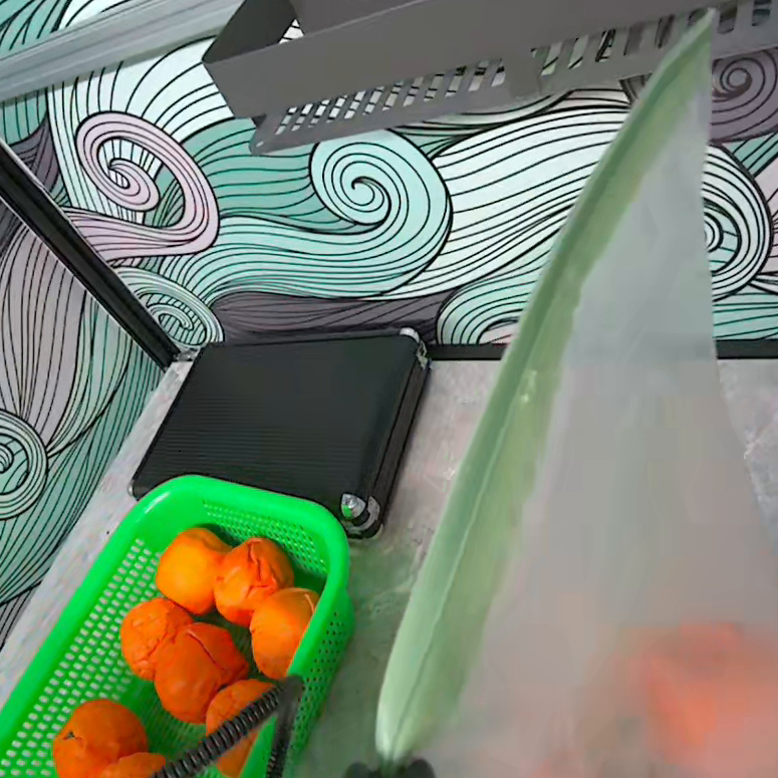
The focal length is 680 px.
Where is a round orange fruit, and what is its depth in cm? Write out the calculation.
Position in the image: (254, 572)
Opposite edges: (216, 607), (281, 549)
Apparent size = √((281 - 216)² + (607 - 549)²) = 87 px
True size ≈ 7.1 cm
Depth = focal length · true size / apparent size = 680 · 7.1 / 87 = 55.5 cm
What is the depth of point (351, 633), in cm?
57.1
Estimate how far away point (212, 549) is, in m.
0.60
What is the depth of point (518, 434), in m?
0.10
